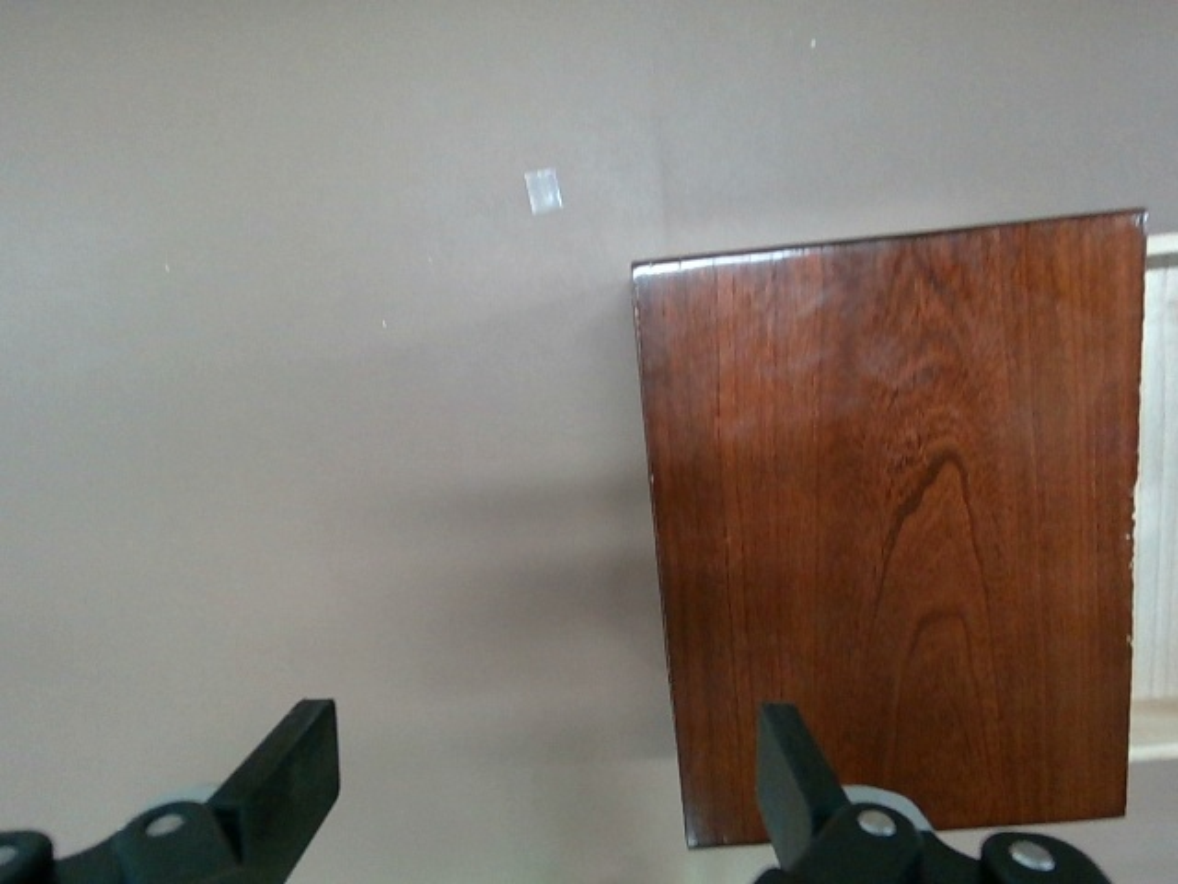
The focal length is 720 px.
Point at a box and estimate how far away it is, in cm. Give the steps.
Location: (884, 514)
Endpoints: (658, 554), (1133, 512)
Apparent size = √((1133 − 658)² + (554 − 512)²) = 477 px
Actual size ≈ 25.3 cm
Distance from the camera = focal length × actual size ÷ apparent size = 720 × 25.3 ÷ 477 = 38.2 cm
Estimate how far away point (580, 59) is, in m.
0.535
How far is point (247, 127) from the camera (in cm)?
55.2
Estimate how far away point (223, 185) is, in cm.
56.1
